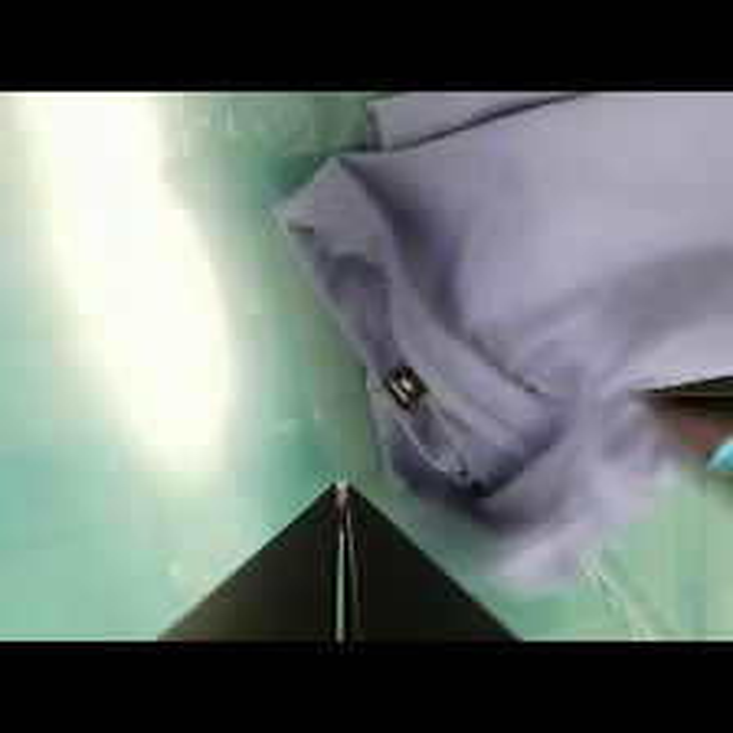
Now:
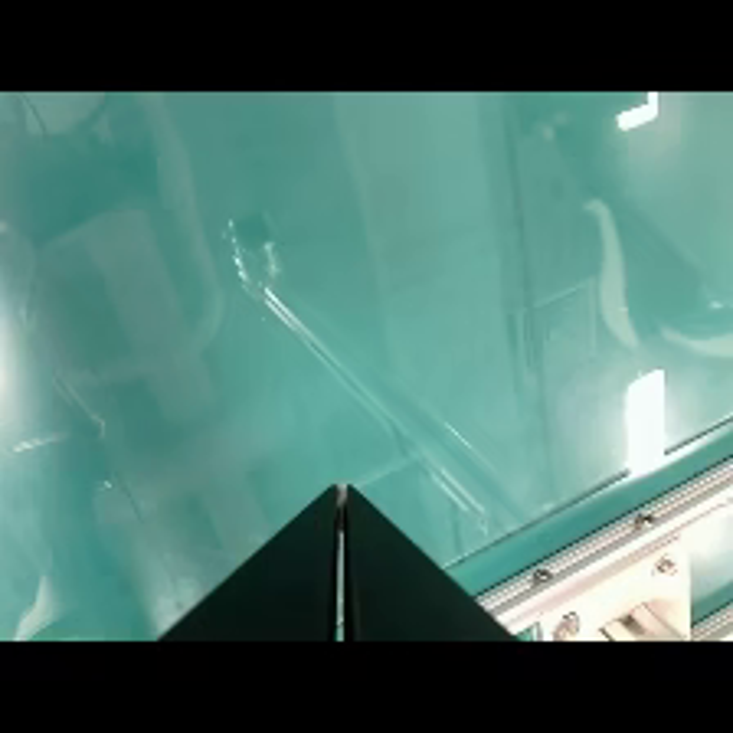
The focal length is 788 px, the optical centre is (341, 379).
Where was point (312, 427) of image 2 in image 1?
[589, 619]
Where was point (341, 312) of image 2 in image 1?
[631, 546]
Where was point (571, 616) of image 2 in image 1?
out of view
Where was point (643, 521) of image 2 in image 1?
out of view
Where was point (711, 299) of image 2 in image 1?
out of view
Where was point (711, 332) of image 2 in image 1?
out of view
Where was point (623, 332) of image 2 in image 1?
out of view
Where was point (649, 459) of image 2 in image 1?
out of view
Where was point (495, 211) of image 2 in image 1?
out of view
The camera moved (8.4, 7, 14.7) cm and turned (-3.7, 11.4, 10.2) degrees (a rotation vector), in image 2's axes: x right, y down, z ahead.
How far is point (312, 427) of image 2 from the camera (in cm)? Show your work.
Same point in image 1: (589, 619)
Lens distortion: small
With the camera's turn undone = (589, 619) rotated by (3.7, -11.4, -10.2) degrees = (454, 524)
Shift in x = 454 - 312 = 142 px
Pixels from centre = 454 - 341 = 113 px
Depth = (focal length * move right - pixels from centre * move ahead) / shift = (788 * 8.4 - 113 * 14.7) / 142 = (6619.2 - 1661.1) / 142 = 4958.1 / 142 = 34.9 cm
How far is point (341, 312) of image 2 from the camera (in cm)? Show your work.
Same point in image 1: (631, 546)
Lens distortion: small
With the camera's turn undone = (631, 546) rotated by (3.7, -11.4, -10.2) degrees = (481, 449)
Shift in x = 481 - 341 = 140 px
Pixels from centre = 481 - 341 = 140 px
Depth = (focal length * move right - pixels from centre * move ahead) / shift = (788 * 8.4 - 140 * 14.7) / 140 = (6619.2 - 2058) / 140 = 4561.2 / 140 = 32.6 cm
